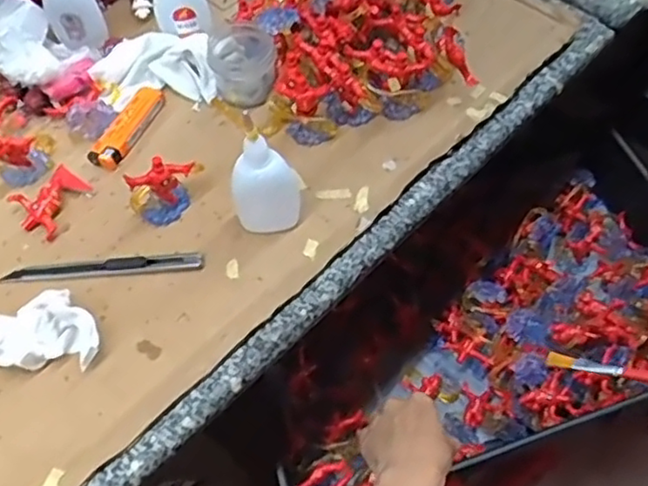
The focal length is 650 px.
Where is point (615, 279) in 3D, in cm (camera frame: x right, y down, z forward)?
(31.9, 4.0, 69.6)

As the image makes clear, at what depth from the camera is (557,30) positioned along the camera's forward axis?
0.57 m

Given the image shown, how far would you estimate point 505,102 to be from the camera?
531 mm

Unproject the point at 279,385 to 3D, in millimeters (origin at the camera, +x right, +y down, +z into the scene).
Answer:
(-42, 135, 614)

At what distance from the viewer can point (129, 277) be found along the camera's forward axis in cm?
45.0

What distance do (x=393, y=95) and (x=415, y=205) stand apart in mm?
92

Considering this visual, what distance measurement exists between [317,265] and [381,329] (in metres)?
0.23

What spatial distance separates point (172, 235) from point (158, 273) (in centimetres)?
3.6

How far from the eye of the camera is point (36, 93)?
0.55m

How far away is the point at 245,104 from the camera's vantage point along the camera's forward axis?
0.54 meters

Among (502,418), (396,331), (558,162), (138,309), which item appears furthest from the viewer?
(558,162)

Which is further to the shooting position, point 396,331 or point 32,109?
point 396,331

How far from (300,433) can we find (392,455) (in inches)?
5.40

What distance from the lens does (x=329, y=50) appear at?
51.2 cm

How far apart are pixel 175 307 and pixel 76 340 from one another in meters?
0.06

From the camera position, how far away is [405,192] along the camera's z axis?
486 millimetres

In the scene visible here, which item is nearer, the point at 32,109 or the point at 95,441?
the point at 95,441

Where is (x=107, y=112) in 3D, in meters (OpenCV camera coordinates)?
(-0.174, -0.105, 0.532)

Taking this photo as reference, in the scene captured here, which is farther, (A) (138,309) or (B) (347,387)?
(B) (347,387)

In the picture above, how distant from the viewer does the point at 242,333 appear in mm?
429

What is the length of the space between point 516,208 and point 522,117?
21.3cm

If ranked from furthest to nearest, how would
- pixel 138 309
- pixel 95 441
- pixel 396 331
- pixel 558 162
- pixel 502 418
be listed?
1. pixel 558 162
2. pixel 396 331
3. pixel 502 418
4. pixel 138 309
5. pixel 95 441

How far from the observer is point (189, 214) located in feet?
1.58
